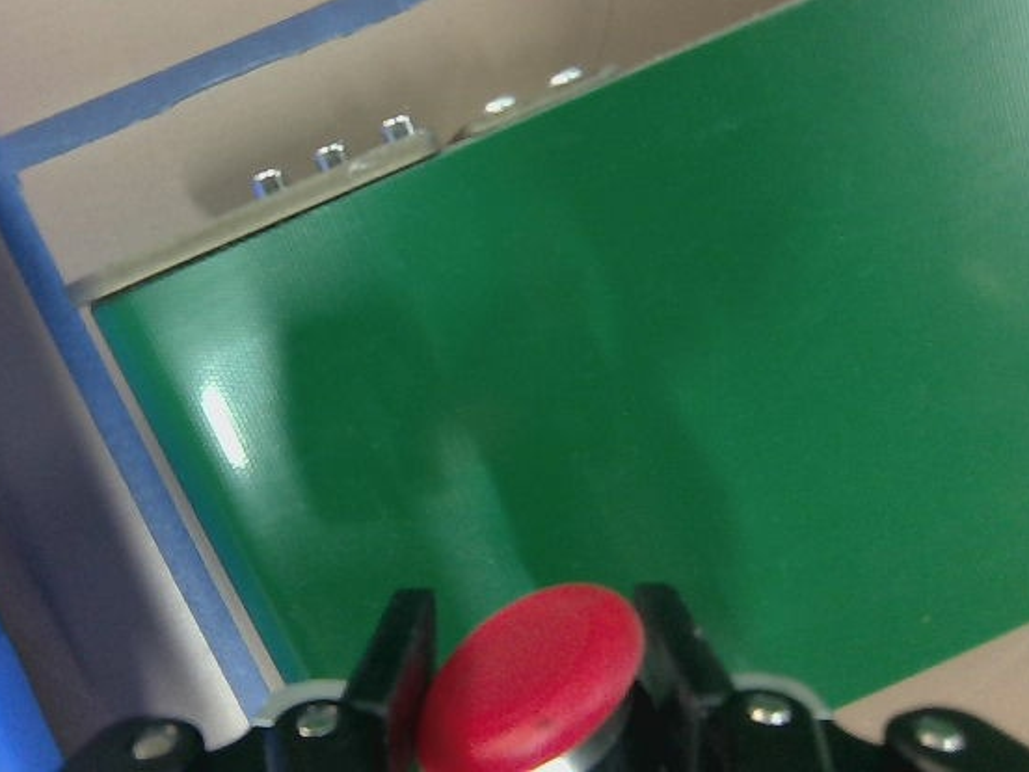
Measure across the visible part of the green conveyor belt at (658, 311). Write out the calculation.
Actual size ≈ 14.0 cm
Opposite edges: (569, 102), (819, 689)
Apparent size = √((819 - 569)² + (689 - 102)²) = 638 px
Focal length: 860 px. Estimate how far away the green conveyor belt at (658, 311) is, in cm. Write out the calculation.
Distance from the camera = focal length × actual size / apparent size = 860 × 14.0 / 638 = 18.9 cm
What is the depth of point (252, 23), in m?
0.230
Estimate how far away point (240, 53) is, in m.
0.231
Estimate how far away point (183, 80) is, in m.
0.231
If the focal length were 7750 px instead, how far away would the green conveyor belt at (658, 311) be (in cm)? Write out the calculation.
Distance from the camera = focal length × actual size / apparent size = 7750 × 14.0 / 638 = 170.1 cm
